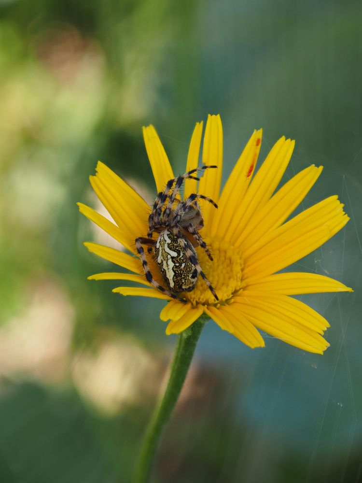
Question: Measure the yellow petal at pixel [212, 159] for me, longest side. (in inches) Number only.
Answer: 0.6

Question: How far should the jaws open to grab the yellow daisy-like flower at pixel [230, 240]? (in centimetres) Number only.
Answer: 3.8

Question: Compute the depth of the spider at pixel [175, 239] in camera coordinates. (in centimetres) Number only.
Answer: 10.3

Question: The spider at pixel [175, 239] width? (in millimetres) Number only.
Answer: 10

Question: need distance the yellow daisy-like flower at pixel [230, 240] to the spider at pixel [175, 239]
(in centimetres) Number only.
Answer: 0.8

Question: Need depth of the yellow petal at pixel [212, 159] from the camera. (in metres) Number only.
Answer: 0.101

